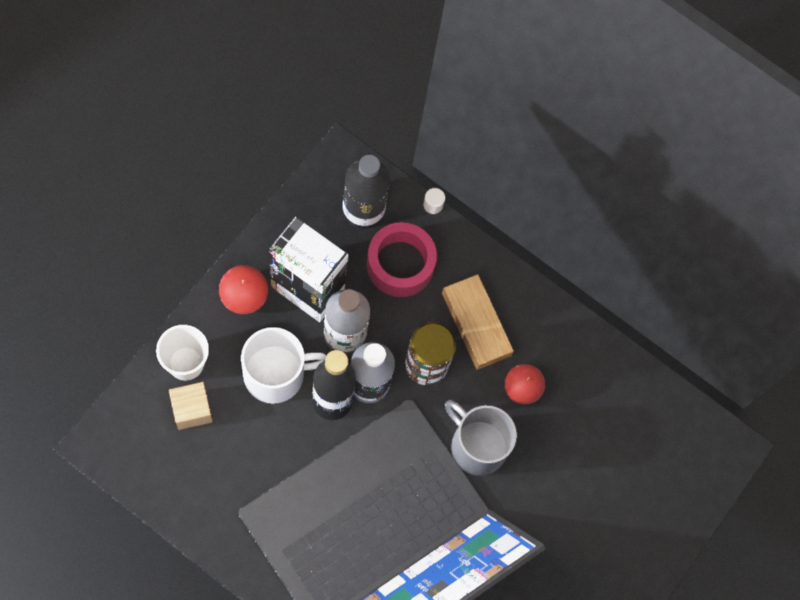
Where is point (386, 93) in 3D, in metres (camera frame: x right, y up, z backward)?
(-0.030, 0.452, -3.258)

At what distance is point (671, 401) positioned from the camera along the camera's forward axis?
2271 millimetres

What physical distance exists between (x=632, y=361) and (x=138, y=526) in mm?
1149

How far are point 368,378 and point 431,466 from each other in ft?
0.597

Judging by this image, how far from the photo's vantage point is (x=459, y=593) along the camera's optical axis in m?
2.004

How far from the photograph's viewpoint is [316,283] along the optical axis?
82.85 inches

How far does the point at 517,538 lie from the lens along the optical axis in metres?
2.064

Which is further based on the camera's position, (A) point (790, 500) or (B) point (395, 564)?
(A) point (790, 500)

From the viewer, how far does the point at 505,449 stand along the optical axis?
2226 millimetres

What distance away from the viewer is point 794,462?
3.072 meters

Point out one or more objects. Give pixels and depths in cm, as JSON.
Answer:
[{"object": "bottle", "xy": [365, 192], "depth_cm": 219.0}]

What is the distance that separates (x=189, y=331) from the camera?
7.165 ft

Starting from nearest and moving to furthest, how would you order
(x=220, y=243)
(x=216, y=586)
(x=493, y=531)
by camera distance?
(x=493, y=531) < (x=216, y=586) < (x=220, y=243)

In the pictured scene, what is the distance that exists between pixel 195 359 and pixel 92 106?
3.761ft

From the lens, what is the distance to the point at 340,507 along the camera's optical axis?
217.6 cm

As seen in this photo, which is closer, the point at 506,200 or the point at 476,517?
the point at 476,517

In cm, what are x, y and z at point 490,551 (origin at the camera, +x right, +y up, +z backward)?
(12.6, -34.9, -206.9)

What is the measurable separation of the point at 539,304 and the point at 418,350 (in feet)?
0.845
